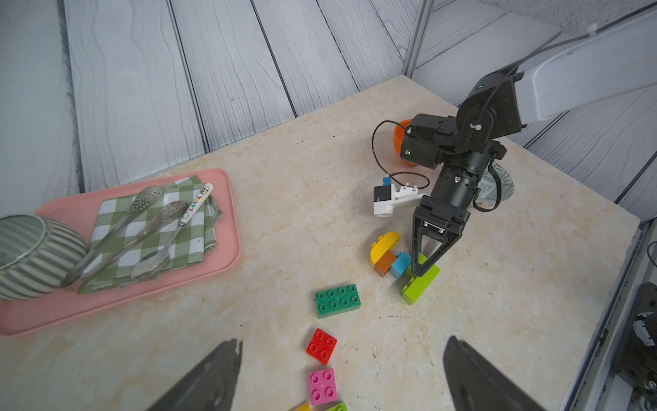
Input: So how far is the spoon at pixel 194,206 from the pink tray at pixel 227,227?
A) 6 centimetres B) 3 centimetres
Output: A)
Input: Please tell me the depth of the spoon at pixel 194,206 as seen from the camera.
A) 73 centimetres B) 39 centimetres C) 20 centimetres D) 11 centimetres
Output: B)
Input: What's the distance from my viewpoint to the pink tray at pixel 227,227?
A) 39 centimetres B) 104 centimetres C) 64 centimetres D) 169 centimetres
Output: A)
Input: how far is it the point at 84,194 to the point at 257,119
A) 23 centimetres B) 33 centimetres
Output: B)
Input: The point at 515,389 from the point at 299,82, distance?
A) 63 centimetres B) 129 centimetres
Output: A)
